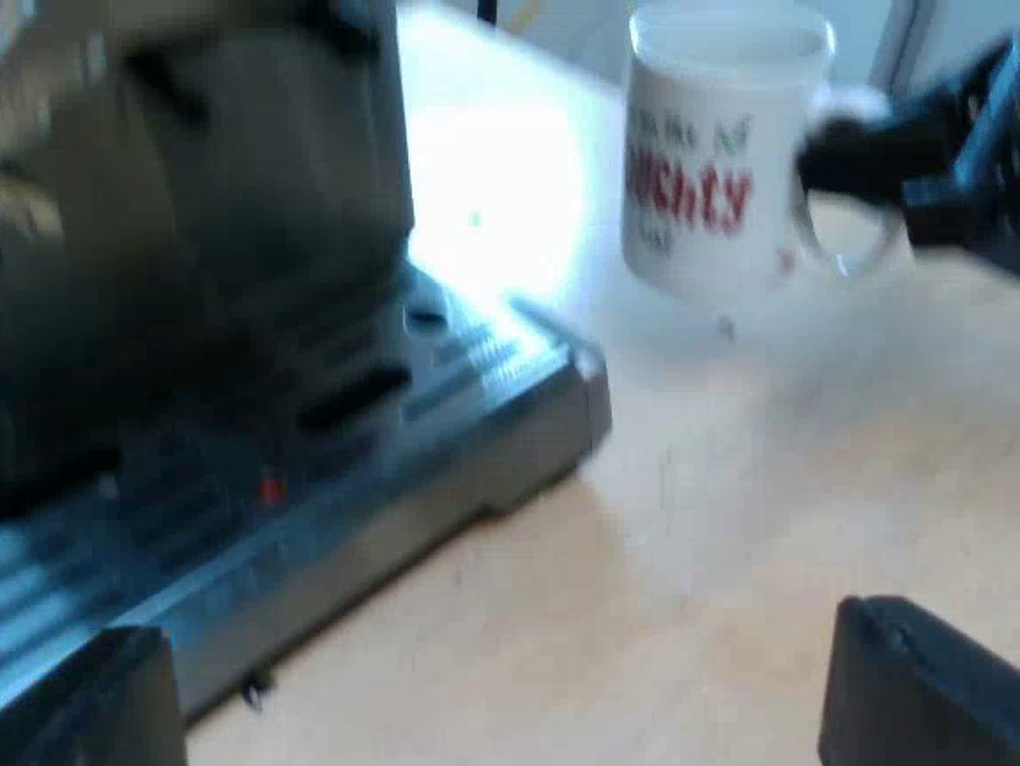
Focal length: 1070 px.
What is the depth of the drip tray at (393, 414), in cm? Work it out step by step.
Physical size ≈ 10.2 cm
Edges: (158, 415), (303, 637)
Size in the image = √((303 - 158)² + (637 - 415)²) = 265 px
Distance = focal length · physical size / size in the image = 1070 · 10.2 / 265 = 41.2 cm
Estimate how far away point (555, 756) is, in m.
0.38
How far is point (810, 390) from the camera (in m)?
0.54
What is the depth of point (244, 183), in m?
0.42
